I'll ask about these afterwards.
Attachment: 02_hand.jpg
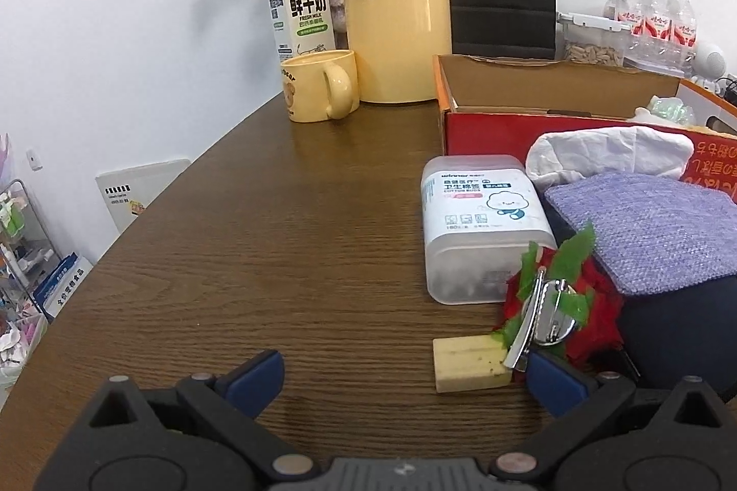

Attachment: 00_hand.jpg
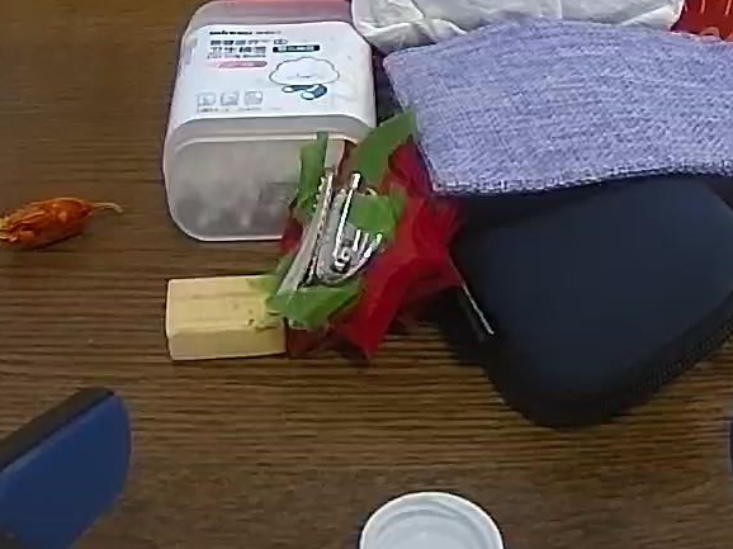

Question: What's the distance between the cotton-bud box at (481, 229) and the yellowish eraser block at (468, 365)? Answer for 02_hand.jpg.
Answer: It's about 6.1cm.

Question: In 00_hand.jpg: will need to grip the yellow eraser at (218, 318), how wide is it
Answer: Close to 2.9cm.

